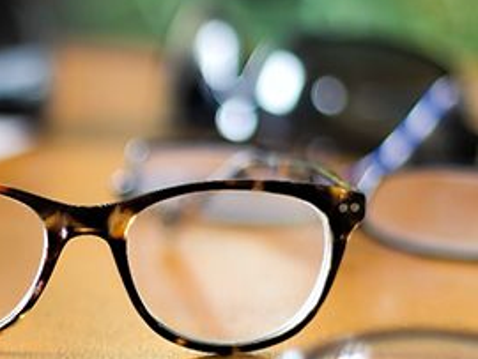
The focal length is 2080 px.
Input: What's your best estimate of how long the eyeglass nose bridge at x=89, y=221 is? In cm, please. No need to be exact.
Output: 2 cm.
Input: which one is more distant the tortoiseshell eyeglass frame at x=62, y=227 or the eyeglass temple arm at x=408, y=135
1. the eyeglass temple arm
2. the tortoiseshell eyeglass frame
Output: 1
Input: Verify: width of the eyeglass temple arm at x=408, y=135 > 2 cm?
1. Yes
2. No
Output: 2
